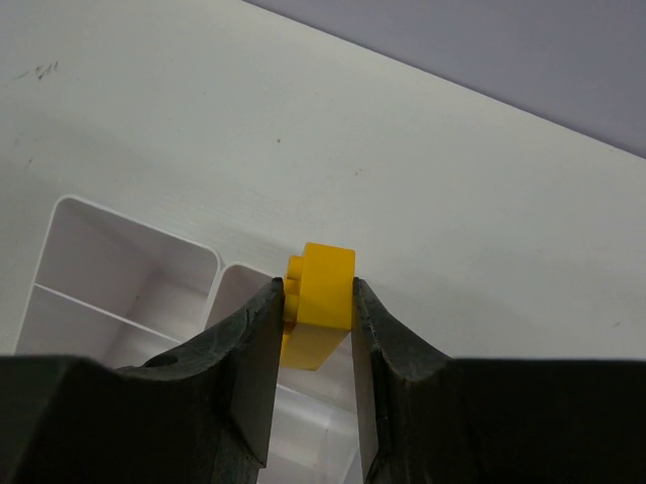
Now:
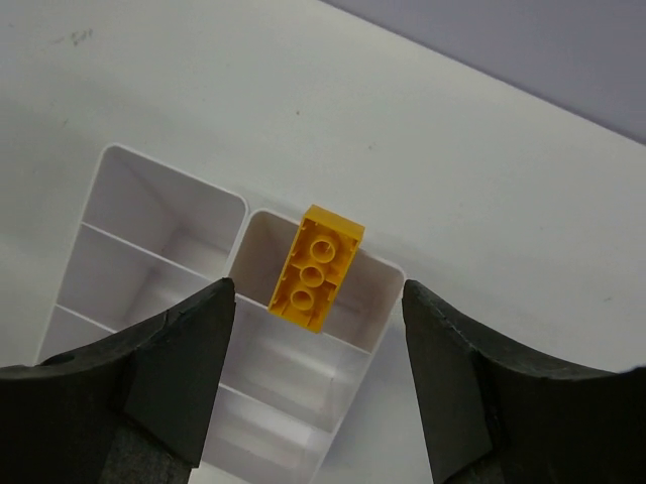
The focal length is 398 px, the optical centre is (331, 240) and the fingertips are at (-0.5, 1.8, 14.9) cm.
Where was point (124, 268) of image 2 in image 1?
[91, 327]
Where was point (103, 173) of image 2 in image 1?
[56, 228]
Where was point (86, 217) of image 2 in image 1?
[39, 278]
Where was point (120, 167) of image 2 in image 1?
[76, 218]
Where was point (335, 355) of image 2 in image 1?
[329, 404]
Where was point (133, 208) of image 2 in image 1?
[97, 260]
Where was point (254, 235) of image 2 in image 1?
[230, 287]
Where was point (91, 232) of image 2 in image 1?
[46, 295]
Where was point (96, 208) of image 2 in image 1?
[50, 266]
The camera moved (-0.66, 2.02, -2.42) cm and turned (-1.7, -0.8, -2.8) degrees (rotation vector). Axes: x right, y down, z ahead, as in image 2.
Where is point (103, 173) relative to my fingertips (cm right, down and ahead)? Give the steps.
In image 1: (56, 228)
Lens distortion: small
Corrected for the turn = (56, 228) rotated by (1.7, 0.8, 2.8) degrees = (65, 203)
Parallax in x = 65 - 103 = -38 px
Pixels from centre = 65 - 331 = -266 px
Depth = (focal length * move right - pixels from centre * move ahead) / parallax = (398 * (-0.66) - (-266) * (-2.42)) / (-38) = (-262.68 - 643.72) / (-38) = -906.4 / (-38) = 23.9 cm
Right of the camera = (x - centre x) * depth / focal length = (103 - 331) * 23.9 / 398 = -13.7 cm
Down from the camera = (y - centre y) * depth / focal length = (173 - 240) * 23.9 / 398 = -4.0 cm
From the fingertips = (right, down, depth) - fingertips = (-13.7, -4.0, 23.9) - (-0.5, 1.8, 14.9) = (-13.2, -5.8, 9.0) cm
Between the fingers? no
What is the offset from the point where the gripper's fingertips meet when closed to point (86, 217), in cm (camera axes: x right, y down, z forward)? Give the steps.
In image 1: (39, 278)
Lens distortion: small
Corrected for the turn = (39, 278) rotated by (1.7, 0.8, 2.8) degrees = (47, 252)
Parallax in x = 47 - 86 = -39 px
Pixels from centre = 47 - 331 = -284 px
Depth = (focal length * move right - pixels from centre * move ahead) / parallax = (398 * (-0.66) - (-284) * (-2.42)) / (-39) = (-262.68 - 687.28) / (-39) = -949.96 / (-39) = 24.4 cm
Right of the camera ≈ -15.2 cm
Down from the camera ≈ -1.4 cm
From the fingertips = (right, down, depth) - fingertips = (-15.2, -1.4, 24.4) - (-0.5, 1.8, 14.9) = (-14.7, -3.2, 9.5) cm
Between the fingers? no
